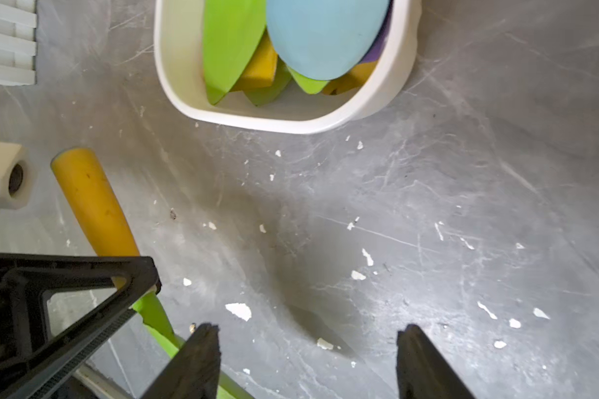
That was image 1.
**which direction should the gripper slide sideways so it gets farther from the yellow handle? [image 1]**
right

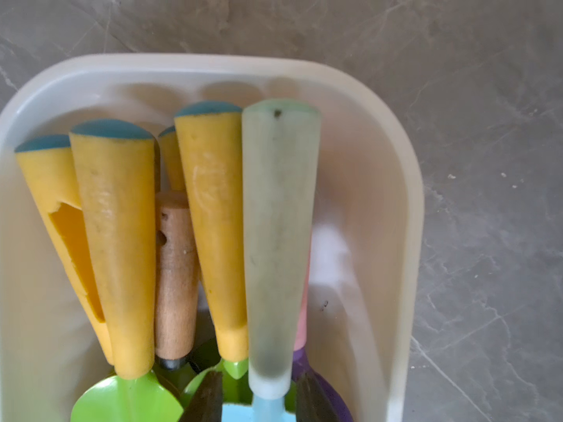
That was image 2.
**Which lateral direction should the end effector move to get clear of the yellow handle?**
right

